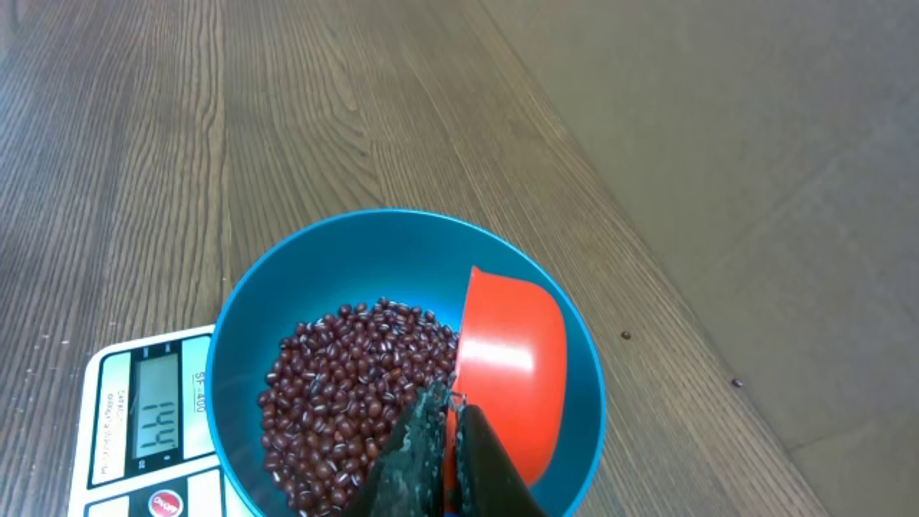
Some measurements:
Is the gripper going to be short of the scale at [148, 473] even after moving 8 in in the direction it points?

No

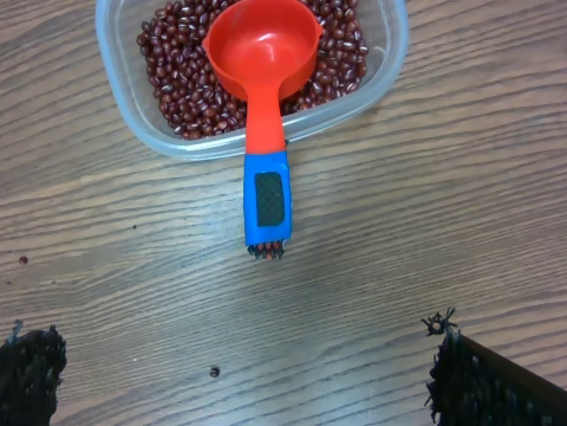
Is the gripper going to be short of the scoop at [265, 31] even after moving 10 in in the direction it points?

No

